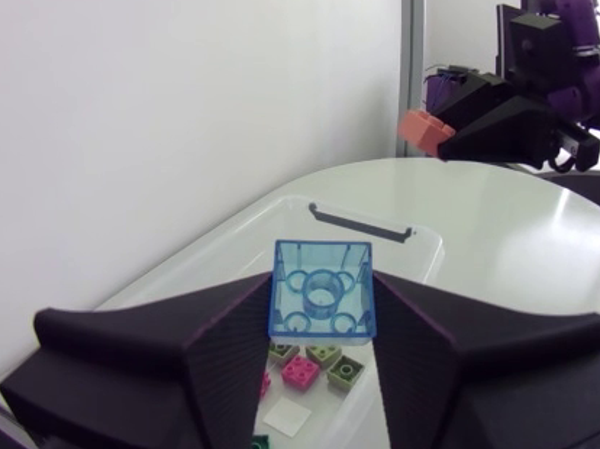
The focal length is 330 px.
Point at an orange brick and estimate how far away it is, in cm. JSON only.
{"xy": [421, 131], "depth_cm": 21.0}
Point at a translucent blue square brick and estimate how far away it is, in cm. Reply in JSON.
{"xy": [322, 293], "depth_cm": 9.3}
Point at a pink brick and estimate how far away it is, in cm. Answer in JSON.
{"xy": [302, 372], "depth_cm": 32.5}
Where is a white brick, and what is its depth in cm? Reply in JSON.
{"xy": [286, 414], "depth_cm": 29.6}
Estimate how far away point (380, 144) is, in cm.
147.7
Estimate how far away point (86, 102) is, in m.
0.376
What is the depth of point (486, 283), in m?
0.471
